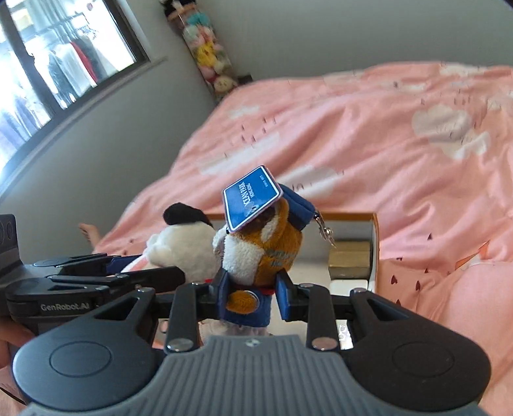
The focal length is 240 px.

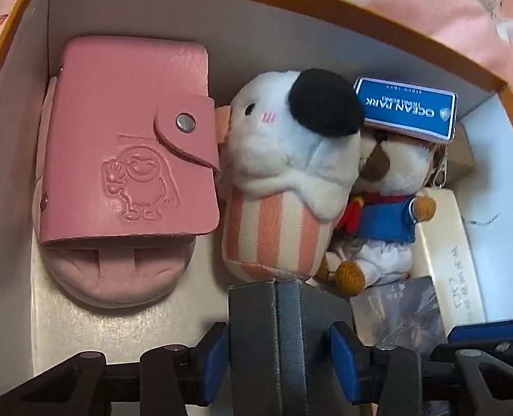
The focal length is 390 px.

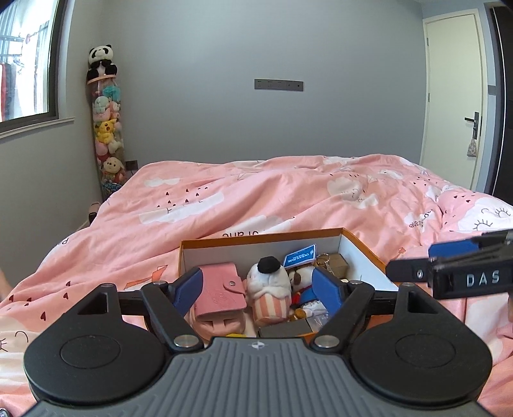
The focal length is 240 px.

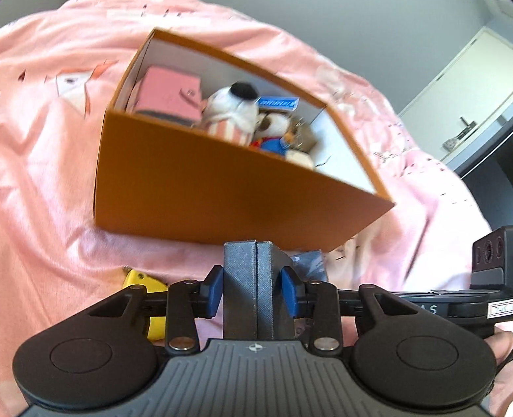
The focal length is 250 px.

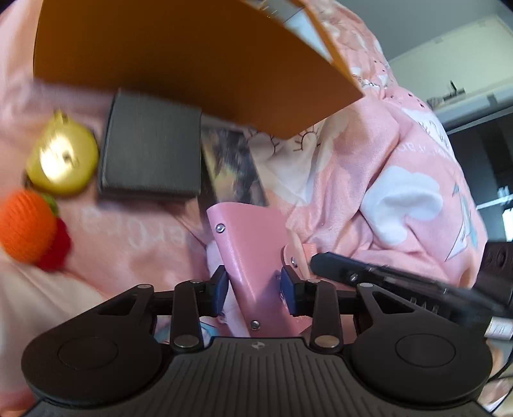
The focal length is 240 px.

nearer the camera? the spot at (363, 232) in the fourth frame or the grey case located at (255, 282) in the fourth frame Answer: the grey case located at (255, 282) in the fourth frame
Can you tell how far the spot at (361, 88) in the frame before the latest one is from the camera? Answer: roughly 112.9cm
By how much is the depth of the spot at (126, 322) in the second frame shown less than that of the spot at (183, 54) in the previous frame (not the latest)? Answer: 7.8cm
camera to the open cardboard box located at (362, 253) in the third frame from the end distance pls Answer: roughly 37.6cm
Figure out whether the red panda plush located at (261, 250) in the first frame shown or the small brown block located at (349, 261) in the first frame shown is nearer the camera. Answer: the red panda plush
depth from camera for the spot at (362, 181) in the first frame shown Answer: roughly 39.3cm
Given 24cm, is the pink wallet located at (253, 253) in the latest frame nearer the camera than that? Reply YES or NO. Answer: YES
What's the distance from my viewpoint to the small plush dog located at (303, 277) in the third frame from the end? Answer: roughly 36.7cm
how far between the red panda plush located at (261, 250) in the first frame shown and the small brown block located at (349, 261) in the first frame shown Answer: roughly 23.5cm
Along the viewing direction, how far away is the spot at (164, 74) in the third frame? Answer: roughly 168.6cm
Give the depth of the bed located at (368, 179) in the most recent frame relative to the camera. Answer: roughly 27.8cm
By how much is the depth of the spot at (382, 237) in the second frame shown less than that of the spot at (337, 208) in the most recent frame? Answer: 6.0cm
